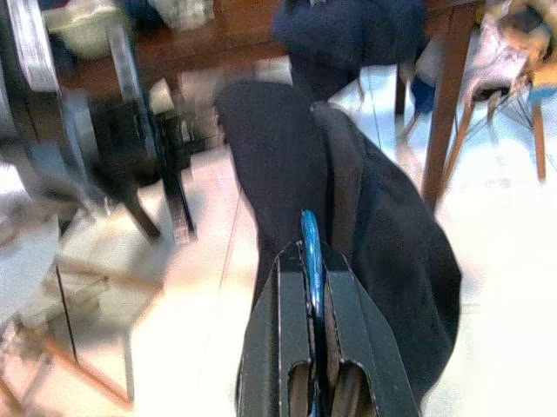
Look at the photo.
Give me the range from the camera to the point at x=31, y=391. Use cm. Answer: ~100 cm
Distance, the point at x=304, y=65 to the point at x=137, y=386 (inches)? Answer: ~36 in
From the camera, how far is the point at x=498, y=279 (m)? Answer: ~0.90 m
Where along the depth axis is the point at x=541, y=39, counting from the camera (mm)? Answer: ~801 mm
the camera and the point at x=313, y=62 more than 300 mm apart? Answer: Yes
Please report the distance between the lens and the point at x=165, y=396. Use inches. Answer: ~36 in
